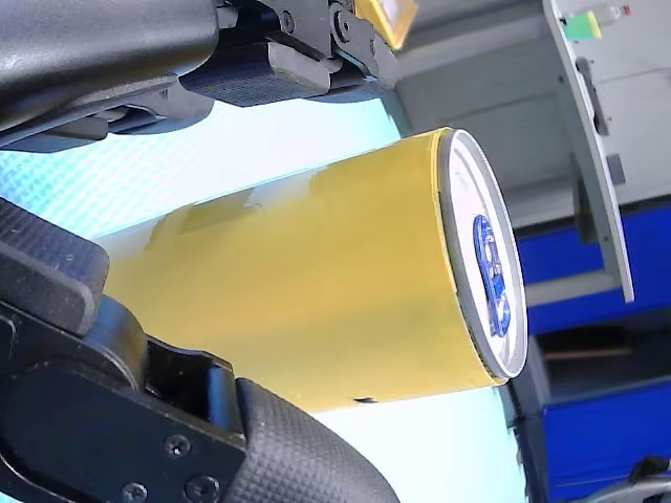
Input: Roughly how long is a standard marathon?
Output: About 42 kilometres
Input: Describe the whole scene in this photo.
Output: A yellow can with a blue pull tab lies across the view, between the black fingers of a gripper. Behind it is a bright, pale blue-white surface. On the right, a blurry background shows grey and blue areas with a pale frame or shelf edge.
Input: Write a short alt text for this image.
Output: A yellow can with a blue pull tab between black robotic gripper fingers.
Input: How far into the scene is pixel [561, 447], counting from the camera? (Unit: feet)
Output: 8.9
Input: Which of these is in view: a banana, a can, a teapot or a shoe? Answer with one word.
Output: Can
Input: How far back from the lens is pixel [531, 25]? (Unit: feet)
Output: 4.7
